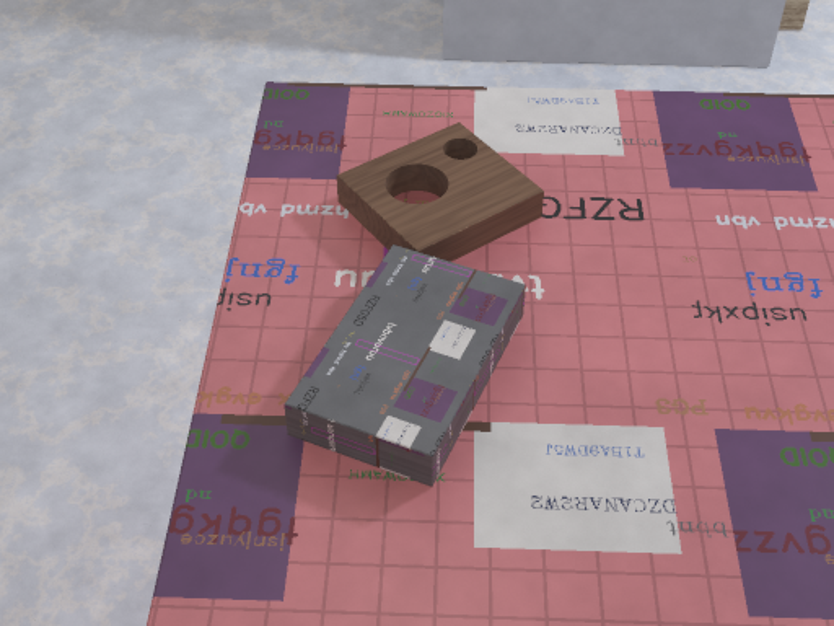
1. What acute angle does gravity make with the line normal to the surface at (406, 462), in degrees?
90
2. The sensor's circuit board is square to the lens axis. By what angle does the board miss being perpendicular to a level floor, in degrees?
45
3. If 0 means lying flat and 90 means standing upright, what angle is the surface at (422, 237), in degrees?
1
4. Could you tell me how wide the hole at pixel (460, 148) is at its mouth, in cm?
2.8
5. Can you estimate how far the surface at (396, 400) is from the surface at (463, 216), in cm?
19.6
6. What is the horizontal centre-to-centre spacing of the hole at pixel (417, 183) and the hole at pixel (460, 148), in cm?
5.7
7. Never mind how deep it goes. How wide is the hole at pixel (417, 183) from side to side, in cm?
5.0
